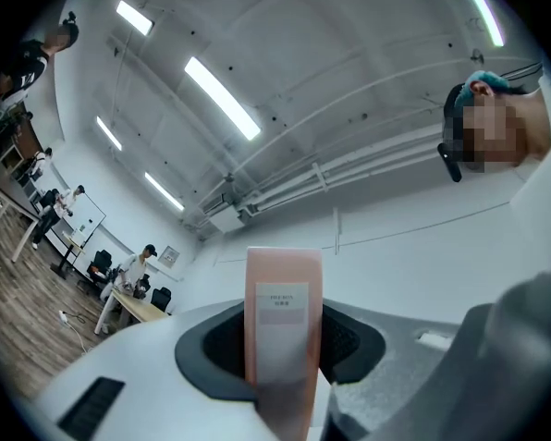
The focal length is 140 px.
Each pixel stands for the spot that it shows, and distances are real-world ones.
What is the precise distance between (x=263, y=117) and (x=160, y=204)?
4030mm

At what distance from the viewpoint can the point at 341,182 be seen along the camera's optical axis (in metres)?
1.50

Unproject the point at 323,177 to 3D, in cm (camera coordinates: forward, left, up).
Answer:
(152.3, -54.0, 49.1)

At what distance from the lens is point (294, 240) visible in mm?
1897

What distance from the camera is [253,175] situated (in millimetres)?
2843

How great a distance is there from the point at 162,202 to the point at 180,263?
2.02 metres

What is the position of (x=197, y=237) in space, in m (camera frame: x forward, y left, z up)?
(4.556, 2.738, -0.564)

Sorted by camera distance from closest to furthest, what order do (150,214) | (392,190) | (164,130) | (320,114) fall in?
1. (392,190)
2. (320,114)
3. (164,130)
4. (150,214)

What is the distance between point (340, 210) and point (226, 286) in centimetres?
212.4

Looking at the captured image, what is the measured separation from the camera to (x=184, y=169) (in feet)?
9.82

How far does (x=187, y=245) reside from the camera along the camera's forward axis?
4217mm

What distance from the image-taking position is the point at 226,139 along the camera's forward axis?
233.8 cm

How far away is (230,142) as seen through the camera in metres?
2.42

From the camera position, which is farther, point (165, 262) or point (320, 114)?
point (165, 262)

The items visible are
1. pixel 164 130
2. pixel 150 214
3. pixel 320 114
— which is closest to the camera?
pixel 320 114

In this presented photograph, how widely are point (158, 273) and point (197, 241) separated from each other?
5.323 ft

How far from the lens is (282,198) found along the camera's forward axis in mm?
1959

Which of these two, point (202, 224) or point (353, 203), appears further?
point (202, 224)

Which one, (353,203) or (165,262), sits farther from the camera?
(165,262)

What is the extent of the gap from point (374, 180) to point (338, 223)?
860 millimetres

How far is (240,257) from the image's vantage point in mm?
2494

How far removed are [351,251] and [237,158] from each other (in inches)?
101.29

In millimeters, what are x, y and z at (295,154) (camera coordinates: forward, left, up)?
(2364, -346, 1173)
